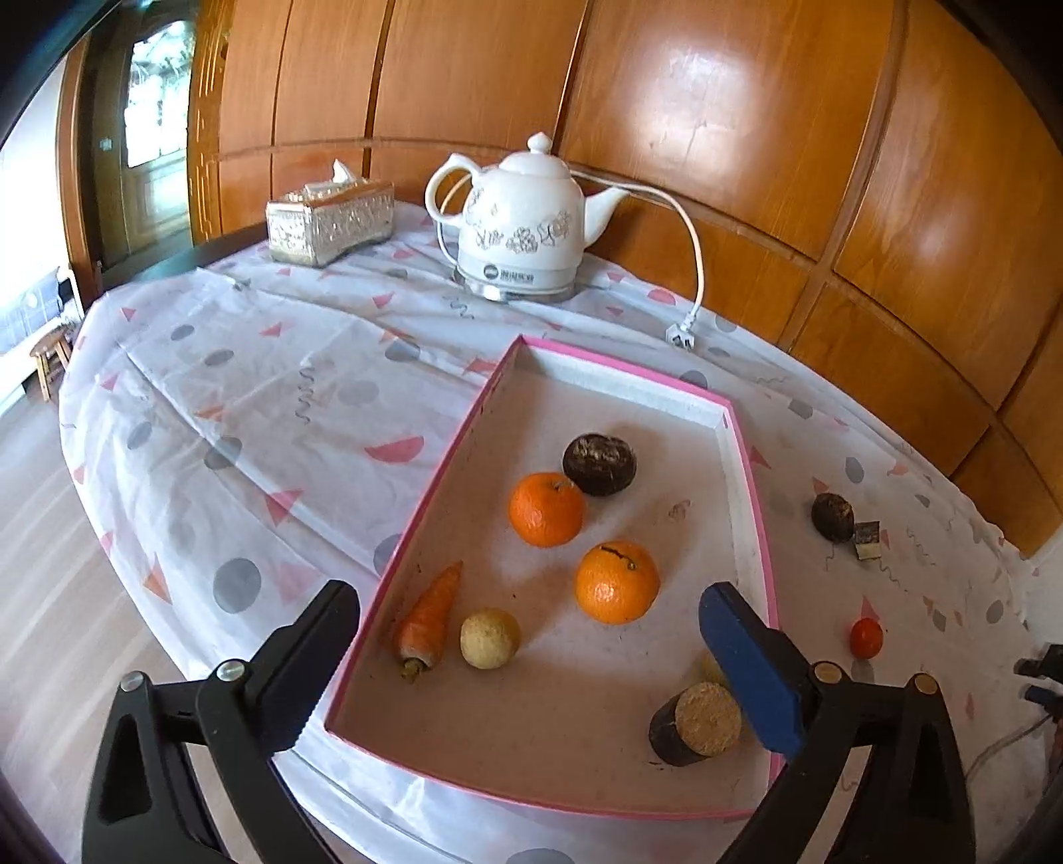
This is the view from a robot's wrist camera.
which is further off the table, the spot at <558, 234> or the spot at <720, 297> The spot at <558, 234>.
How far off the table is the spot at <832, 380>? 0.027 m.
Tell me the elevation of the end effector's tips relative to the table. 0.074 m.
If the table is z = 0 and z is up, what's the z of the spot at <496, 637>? 0.026 m.
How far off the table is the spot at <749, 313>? 0.049 m.
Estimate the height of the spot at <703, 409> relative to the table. 0.019 m.
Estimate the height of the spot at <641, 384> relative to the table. 0.020 m.
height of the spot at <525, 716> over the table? 0.000 m.
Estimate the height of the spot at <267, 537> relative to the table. 0.000 m.
